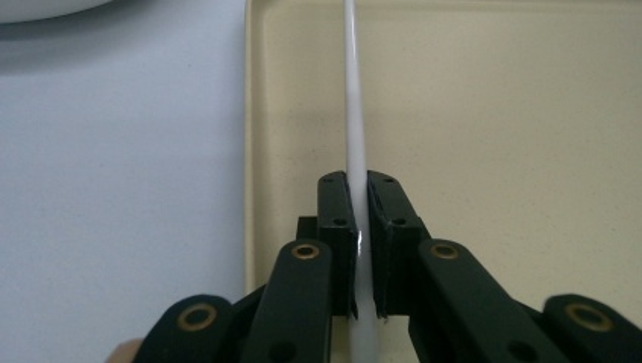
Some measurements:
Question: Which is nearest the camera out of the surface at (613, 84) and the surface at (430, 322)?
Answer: surface at (430, 322)

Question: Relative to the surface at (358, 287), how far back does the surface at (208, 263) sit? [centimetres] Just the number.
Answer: 2.3

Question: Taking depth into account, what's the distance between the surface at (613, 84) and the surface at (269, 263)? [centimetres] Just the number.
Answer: 19.9

